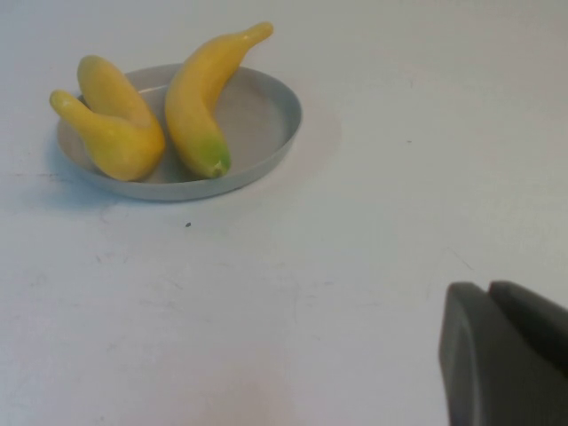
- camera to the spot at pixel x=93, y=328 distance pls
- 303 mm
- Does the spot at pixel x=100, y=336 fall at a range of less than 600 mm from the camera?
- yes
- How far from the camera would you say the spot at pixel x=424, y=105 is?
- 495 mm
